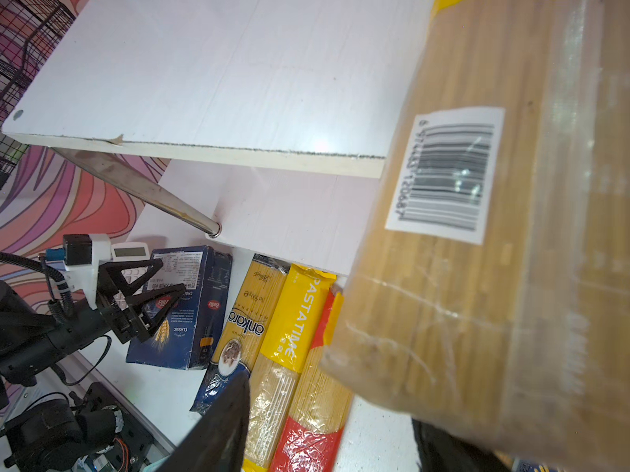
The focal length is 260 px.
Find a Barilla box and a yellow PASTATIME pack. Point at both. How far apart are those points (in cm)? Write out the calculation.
Barilla box: pixel (179, 348), depth: about 44.3 cm
Yellow PASTATIME pack: pixel (299, 307), depth: about 45.1 cm
Difference across the image: about 21.0 cm
Depth difference = 45.1 - 44.3 = 0.8 cm
Straight-line distance = sqrt(difference across the image^2 + depth difference^2) = sqrt(21.0^2 + 0.8^2) = 21.0 cm
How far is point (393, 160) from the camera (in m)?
0.10
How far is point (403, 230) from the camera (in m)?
0.08
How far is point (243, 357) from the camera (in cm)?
45.3
